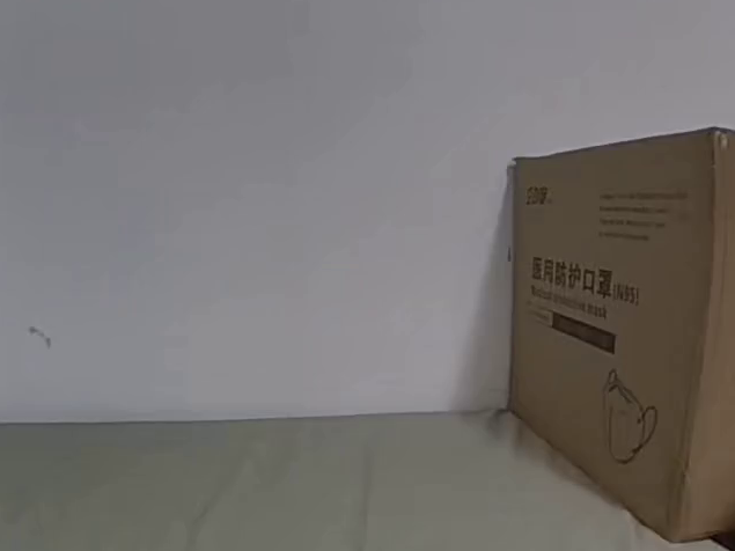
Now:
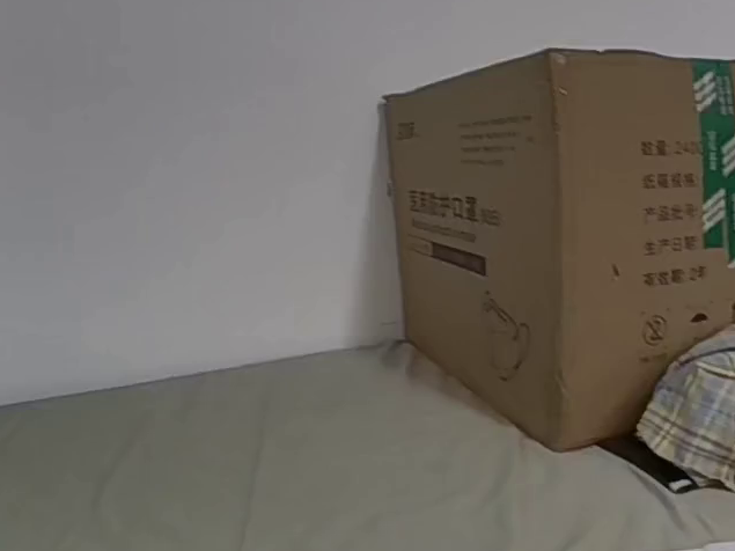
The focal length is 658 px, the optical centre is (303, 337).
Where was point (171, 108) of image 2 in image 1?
[303, 144]
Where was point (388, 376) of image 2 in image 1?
[493, 446]
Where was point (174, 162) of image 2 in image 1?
[299, 199]
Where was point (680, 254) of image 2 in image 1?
out of view
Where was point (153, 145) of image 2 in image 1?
[280, 179]
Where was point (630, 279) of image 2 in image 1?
out of view
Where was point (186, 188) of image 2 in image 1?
[308, 227]
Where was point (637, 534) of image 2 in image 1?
out of view
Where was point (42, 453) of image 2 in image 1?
[130, 477]
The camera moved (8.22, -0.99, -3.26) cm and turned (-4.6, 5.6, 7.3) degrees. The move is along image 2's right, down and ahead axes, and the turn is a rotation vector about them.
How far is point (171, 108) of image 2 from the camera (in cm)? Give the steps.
Same point in image 1: (303, 144)
Lens distortion: too large to triangulate
Depth ≈ 117.7 cm
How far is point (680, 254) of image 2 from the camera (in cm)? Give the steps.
Same point in image 1: out of view, so can't triangulate
Depth ≈ 76.2 cm
